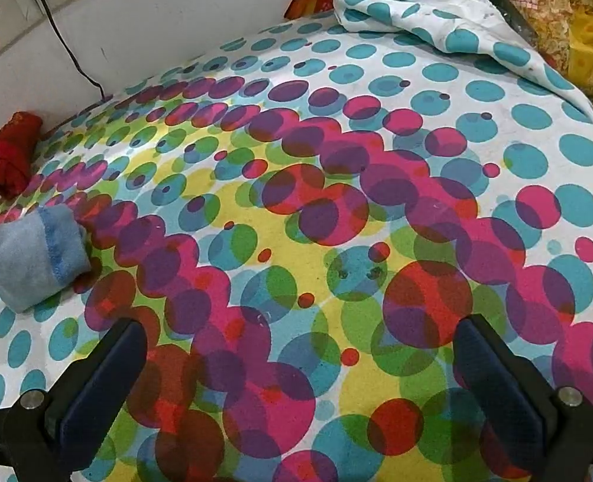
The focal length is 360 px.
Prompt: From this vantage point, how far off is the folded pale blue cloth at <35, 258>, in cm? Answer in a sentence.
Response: The folded pale blue cloth at <35, 258> appears at a camera distance of 15.8 centimeters.

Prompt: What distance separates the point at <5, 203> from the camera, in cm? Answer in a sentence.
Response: The depth of the point at <5, 203> is 27.6 centimeters.

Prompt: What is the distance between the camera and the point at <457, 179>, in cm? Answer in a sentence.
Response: Looking through the camera, the point at <457, 179> is about 15.6 centimeters away.

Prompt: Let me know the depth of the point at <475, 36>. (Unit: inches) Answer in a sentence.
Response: In this image, the depth of the point at <475, 36> is roughly 7.5 inches.

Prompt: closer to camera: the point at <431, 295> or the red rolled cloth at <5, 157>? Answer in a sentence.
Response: Of the point at <431, 295> and the red rolled cloth at <5, 157>, the lower depth value goes to the point at <431, 295>.

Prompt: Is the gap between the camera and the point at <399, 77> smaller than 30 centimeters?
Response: Yes

